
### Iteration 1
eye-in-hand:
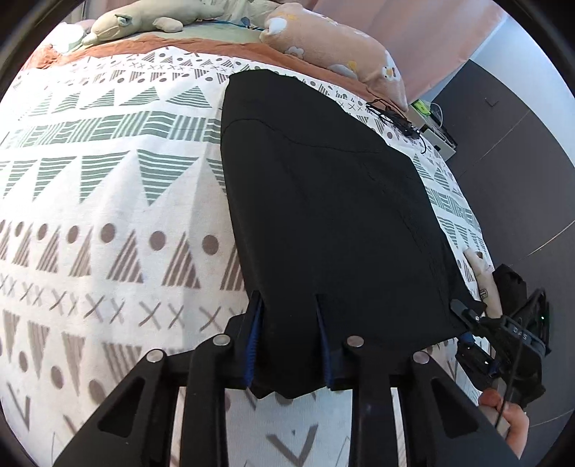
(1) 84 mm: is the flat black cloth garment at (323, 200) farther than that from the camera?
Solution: yep
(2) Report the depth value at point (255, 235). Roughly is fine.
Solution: Looking through the camera, point (255, 235) is about 130 mm away.

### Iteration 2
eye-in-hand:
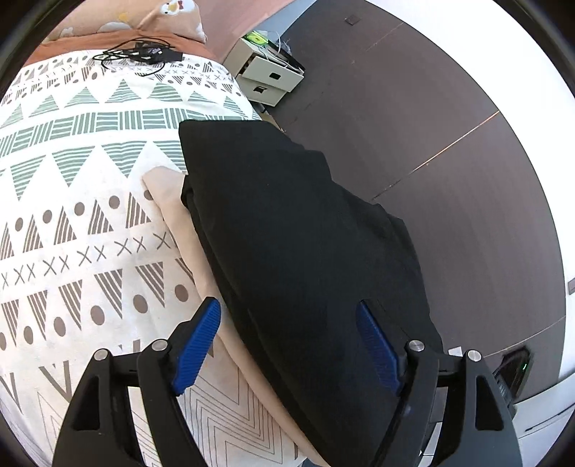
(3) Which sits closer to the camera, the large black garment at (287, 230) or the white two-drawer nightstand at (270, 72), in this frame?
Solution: In the comparison between the large black garment at (287, 230) and the white two-drawer nightstand at (270, 72), the closer to the camera is the large black garment.

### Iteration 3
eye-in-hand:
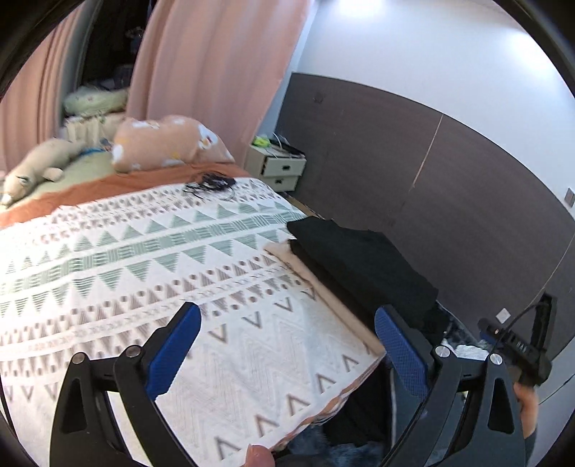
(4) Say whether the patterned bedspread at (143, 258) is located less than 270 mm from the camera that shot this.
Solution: nope
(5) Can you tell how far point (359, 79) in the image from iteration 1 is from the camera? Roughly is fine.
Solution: The estimated depth of point (359, 79) in the image from iteration 1 from the camera is 595 mm.
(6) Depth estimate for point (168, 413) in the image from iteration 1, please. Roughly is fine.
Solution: Along the camera's viewing axis, point (168, 413) in the image from iteration 1 is 48 mm out.
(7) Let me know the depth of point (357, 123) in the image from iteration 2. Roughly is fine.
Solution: Measured from the camera, point (357, 123) in the image from iteration 2 is 1001 mm away.
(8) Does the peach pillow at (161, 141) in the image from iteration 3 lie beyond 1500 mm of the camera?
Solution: nope
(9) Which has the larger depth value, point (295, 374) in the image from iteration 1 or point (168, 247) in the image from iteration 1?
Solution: Of point (295, 374) in the image from iteration 1 and point (168, 247) in the image from iteration 1, the one sitting further away is point (168, 247) in the image from iteration 1.
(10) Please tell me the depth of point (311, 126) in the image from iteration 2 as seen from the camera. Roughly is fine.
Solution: Point (311, 126) in the image from iteration 2 sits 1183 mm from the camera.
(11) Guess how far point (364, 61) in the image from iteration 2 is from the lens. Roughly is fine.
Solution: From the lens, point (364, 61) in the image from iteration 2 is about 848 mm away.
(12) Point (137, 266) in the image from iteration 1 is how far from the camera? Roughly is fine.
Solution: As far as I can tell, point (137, 266) in the image from iteration 1 is 138 mm from the camera.
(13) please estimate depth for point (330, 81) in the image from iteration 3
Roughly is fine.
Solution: The range from the camera to point (330, 81) in the image from iteration 3 is 1378 mm.
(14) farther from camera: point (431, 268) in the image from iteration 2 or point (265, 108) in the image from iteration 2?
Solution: When point (431, 268) in the image from iteration 2 and point (265, 108) in the image from iteration 2 are compared by camera distance, the farther is point (265, 108) in the image from iteration 2.
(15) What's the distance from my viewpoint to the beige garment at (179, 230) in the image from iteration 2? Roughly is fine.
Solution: The beige garment at (179, 230) in the image from iteration 2 appears at a camera distance of 210 mm.
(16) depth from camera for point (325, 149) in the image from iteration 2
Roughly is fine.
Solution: From the lens, point (325, 149) in the image from iteration 2 is about 1171 mm away.
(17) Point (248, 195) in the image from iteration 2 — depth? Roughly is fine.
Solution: The camera's distance to point (248, 195) in the image from iteration 2 comes out to 158 mm.
